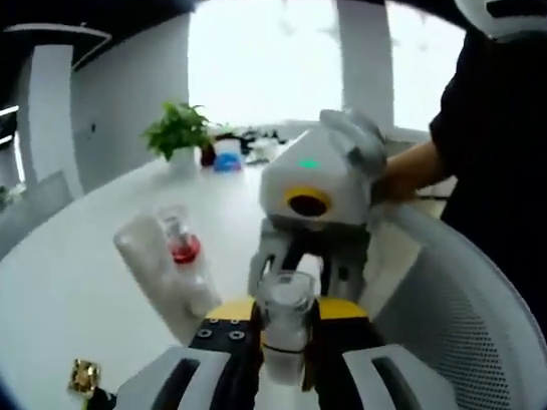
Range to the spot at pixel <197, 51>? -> Depth: 71.5 inches.
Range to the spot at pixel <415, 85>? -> Depth: 68.8 inches.
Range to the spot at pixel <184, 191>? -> Depth: 28.9 inches.
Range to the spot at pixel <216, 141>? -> Depth: 39.5 inches.
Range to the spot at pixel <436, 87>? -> Depth: 66.6 inches.
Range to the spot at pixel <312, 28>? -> Depth: 66.4 inches.
